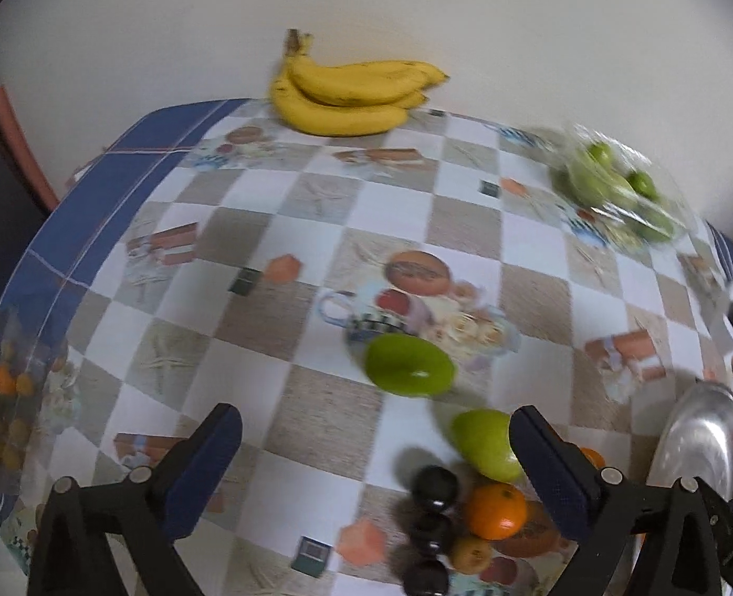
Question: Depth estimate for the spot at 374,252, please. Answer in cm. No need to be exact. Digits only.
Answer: 26

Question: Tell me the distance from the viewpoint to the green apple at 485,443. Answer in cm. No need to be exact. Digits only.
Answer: 15

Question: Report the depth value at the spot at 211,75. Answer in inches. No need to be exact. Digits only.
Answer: 16

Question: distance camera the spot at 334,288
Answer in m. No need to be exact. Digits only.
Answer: 0.24

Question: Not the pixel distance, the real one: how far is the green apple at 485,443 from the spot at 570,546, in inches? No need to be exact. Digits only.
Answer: 5

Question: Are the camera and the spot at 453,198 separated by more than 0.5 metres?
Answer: Nope.

